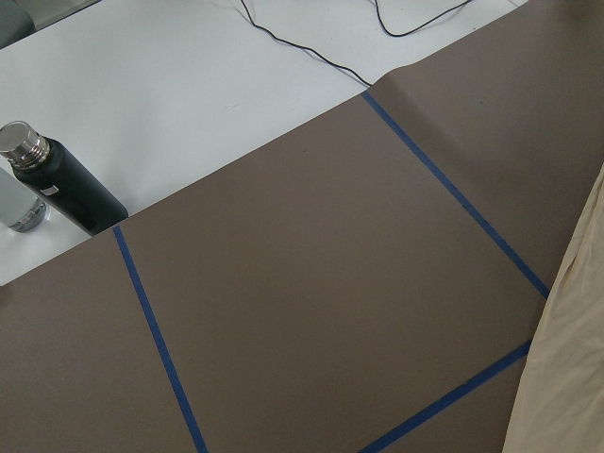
the point at (554, 358) depth ... 44.5 cm
distance camera to the point at (36, 161) ... 53.8 cm
measured depth of the point at (525, 387) ... 43.6 cm
the point at (468, 192) distance from lens ... 54.7 cm
